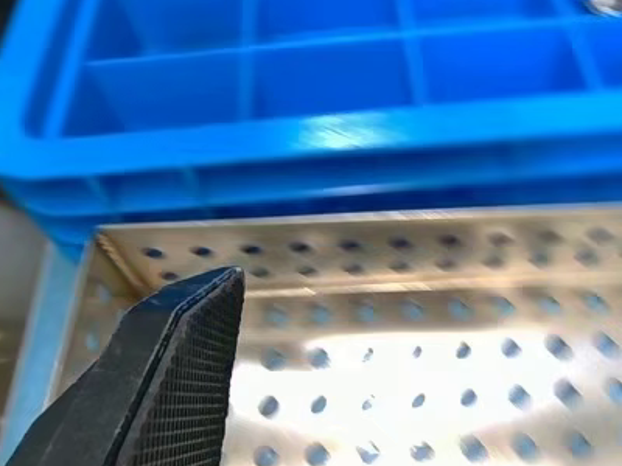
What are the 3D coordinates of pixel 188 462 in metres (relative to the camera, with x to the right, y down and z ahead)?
(-0.015, 0.028, 0.076)

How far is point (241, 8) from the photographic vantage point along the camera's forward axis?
0.240 m

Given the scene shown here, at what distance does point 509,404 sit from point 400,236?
55 millimetres

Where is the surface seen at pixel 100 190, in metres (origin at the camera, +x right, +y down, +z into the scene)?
(-0.054, -0.011, 0.161)

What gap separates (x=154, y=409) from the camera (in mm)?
68

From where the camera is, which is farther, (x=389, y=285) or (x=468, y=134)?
(x=389, y=285)

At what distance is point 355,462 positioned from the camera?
162mm

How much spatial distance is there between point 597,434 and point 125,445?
13.8cm

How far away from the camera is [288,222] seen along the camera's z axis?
16.4 centimetres

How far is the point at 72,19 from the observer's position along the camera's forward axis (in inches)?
8.52

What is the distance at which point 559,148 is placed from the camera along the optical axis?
0.505 ft

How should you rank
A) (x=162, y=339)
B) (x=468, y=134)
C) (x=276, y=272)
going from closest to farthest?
(x=162, y=339) → (x=468, y=134) → (x=276, y=272)

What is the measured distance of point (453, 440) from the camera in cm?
16.2

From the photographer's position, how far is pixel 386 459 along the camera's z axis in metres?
0.162

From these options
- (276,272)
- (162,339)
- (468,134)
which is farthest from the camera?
(276,272)

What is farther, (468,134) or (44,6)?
(44,6)

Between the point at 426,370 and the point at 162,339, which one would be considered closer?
the point at 162,339

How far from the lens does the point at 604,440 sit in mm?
156

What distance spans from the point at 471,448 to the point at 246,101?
0.125 meters

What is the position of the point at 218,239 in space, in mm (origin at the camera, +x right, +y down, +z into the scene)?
(-25, 2, 170)

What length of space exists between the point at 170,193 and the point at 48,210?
0.035m

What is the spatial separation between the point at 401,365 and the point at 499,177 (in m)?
0.060
